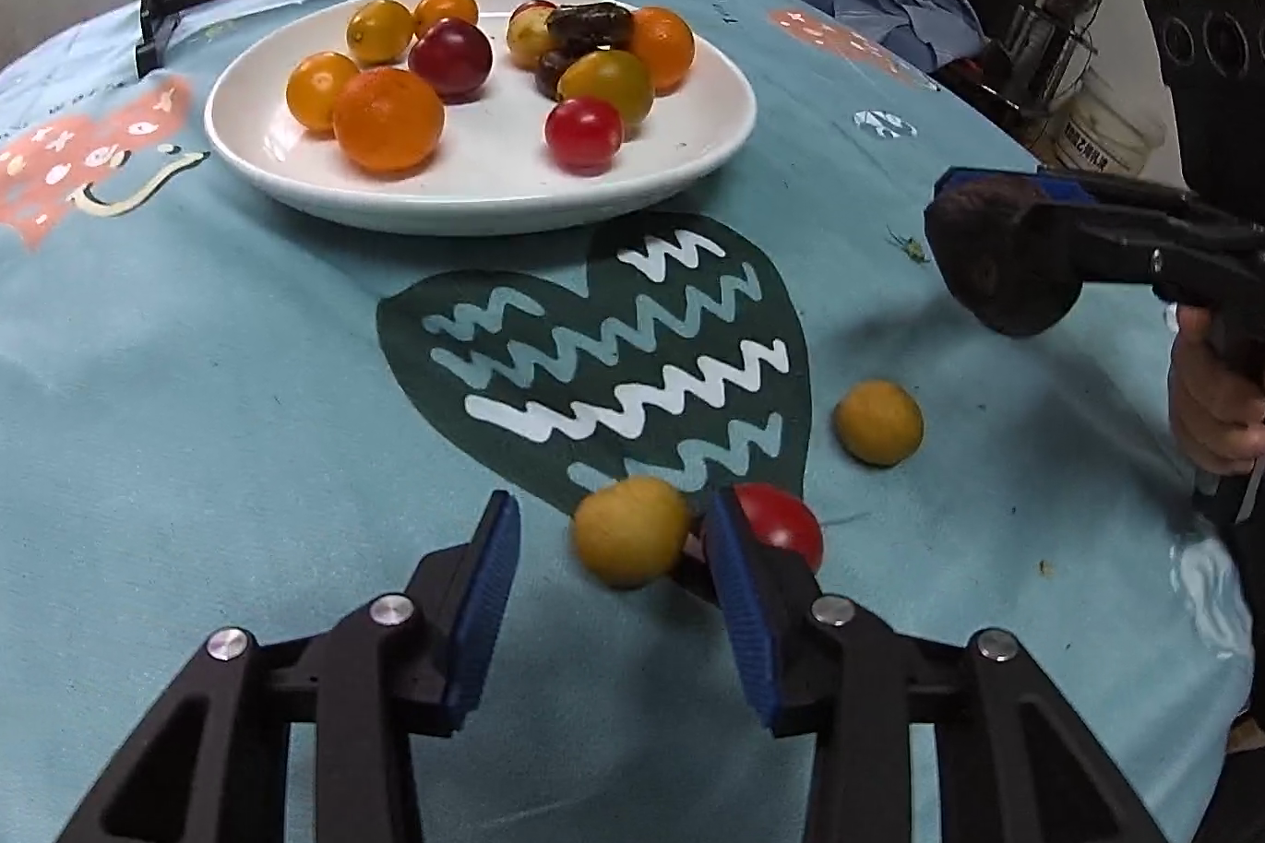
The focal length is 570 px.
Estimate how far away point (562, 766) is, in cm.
10.1
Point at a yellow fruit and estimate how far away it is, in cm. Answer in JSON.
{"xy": [877, 421], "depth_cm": 15.5}
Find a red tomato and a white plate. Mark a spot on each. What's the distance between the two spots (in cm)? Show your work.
Red tomato: pixel (584, 129), depth: about 20.3 cm
White plate: pixel (492, 180), depth: about 20.9 cm
Difference in the image plane: about 4.0 cm
Depth difference = 20.9 - 20.3 = 0.6 cm
Straight-line distance = sqrt(difference in the image plane^2 + depth difference^2) = sqrt(4.0^2 + 0.6^2) = 4.0 cm
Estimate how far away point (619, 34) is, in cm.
23.9
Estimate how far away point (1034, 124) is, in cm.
101.2
